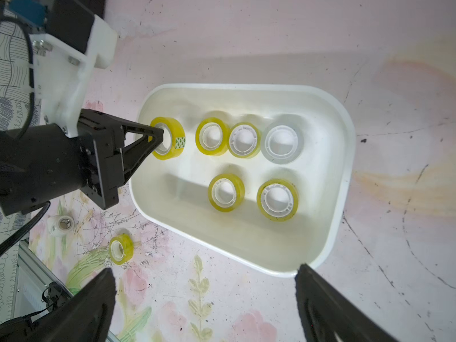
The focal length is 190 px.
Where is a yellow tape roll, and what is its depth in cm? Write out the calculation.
Location: (226, 189)
Edges: (208, 192), (244, 192)
Apparent size = 244 - 208 = 36 px
Physical size ~ 4.9 cm
Depth = focal length * physical size / apparent size = 190 * 4.9 / 36 = 25.9 cm
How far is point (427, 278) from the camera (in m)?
0.177
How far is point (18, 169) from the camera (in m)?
0.129
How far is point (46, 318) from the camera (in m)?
0.406
